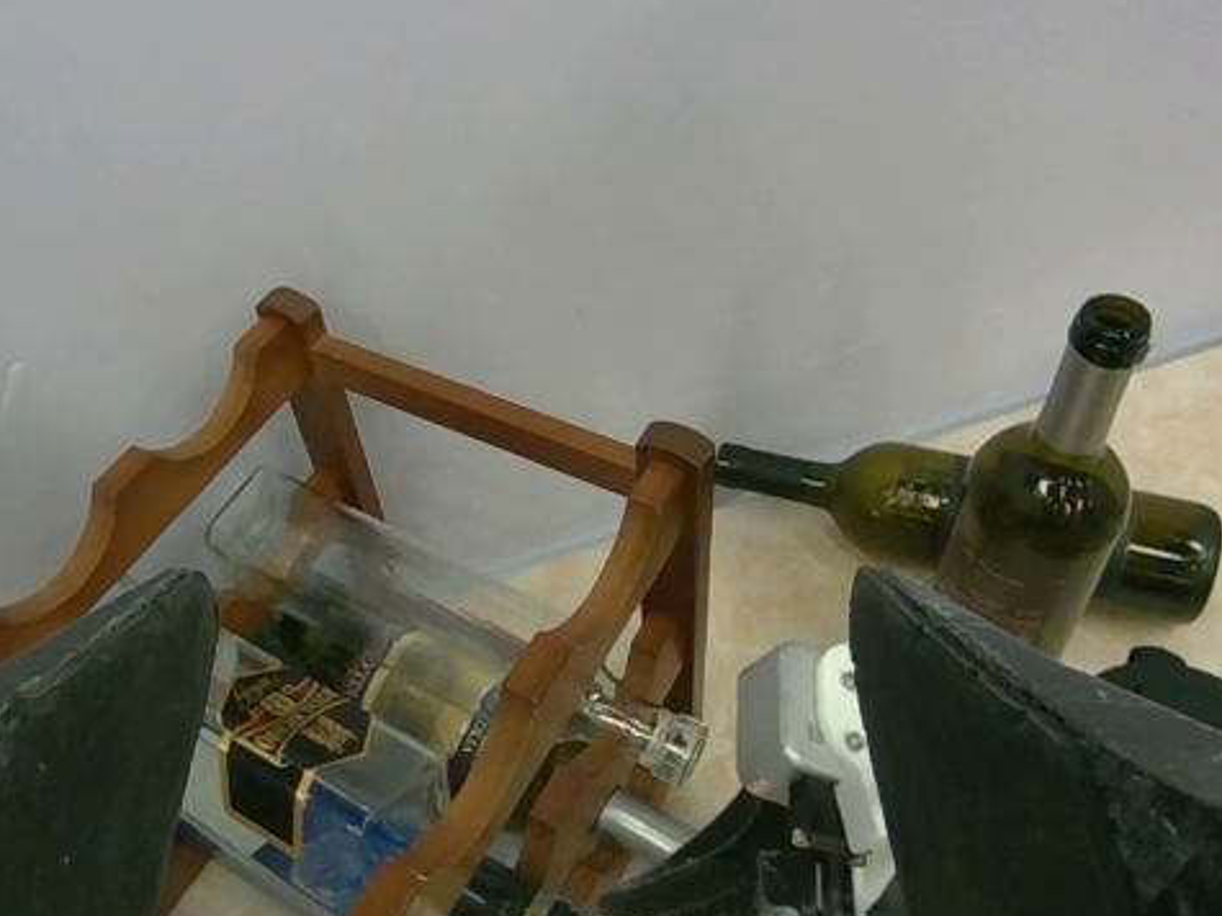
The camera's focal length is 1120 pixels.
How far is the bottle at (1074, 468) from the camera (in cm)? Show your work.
Physical size: about 6.2 cm
Endpoints: (1004, 431), (1129, 497)
Size in the image = sqrt((1129 - 1004)^2 + (497 - 431)^2) = 141 px
Distance from the camera = focal length * physical size / size in the image = 1120 * 6.2 / 141 = 49.2 cm
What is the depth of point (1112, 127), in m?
0.65
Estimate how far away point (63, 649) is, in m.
0.11
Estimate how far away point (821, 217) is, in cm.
63.3
